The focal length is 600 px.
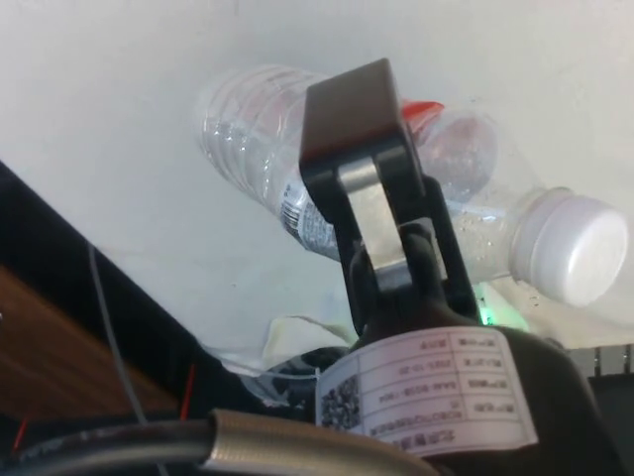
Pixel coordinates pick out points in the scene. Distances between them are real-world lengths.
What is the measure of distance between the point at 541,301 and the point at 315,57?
0.437 metres

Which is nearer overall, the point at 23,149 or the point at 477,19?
the point at 477,19

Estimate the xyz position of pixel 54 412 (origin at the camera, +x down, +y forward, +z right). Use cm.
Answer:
(33.0, 122.8, -53.2)

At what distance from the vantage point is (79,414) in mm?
1230

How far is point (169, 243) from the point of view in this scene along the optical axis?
0.701m

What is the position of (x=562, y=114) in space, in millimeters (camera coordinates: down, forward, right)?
(-114, 519, 208)

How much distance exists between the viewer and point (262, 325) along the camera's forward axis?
2.760 feet

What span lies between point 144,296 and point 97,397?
0.458m

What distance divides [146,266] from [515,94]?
0.468 m

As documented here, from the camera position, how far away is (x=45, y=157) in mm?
597

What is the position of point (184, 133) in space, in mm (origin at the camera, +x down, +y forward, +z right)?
(-107, 562, -124)

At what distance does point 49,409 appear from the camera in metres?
1.221

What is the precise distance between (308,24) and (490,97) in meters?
0.165

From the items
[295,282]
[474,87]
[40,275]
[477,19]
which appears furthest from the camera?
[40,275]

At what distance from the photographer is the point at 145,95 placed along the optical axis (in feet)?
1.737

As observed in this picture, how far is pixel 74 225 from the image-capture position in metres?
0.683

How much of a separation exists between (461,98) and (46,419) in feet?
3.711

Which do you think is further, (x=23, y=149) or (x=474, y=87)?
(x=23, y=149)

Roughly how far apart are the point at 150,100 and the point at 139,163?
84mm

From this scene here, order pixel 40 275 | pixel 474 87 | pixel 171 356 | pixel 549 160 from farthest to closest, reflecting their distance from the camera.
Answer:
pixel 171 356, pixel 40 275, pixel 549 160, pixel 474 87

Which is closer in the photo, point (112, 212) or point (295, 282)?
point (112, 212)

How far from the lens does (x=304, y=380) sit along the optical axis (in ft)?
3.080

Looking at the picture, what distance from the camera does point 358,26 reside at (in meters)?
0.463
